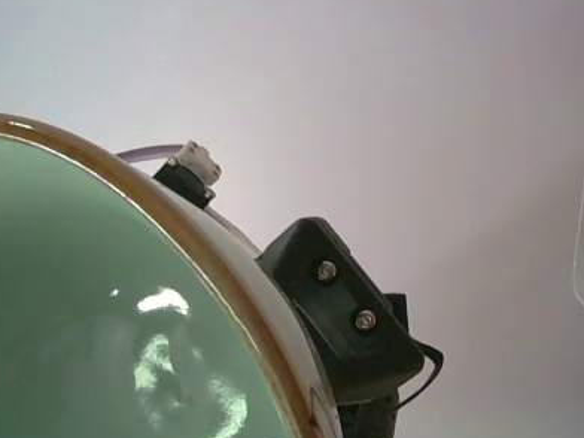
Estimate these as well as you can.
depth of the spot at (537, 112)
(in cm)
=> Roughly 63.5 centimetres.
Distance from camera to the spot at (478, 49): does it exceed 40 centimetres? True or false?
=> true
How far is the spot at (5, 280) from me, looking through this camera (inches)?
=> It's about 5.1 inches away.
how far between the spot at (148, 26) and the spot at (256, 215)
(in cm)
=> Close to 26.7 centimetres.
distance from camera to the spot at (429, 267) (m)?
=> Close to 0.690 metres.
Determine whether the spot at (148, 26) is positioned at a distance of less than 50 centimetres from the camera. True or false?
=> false
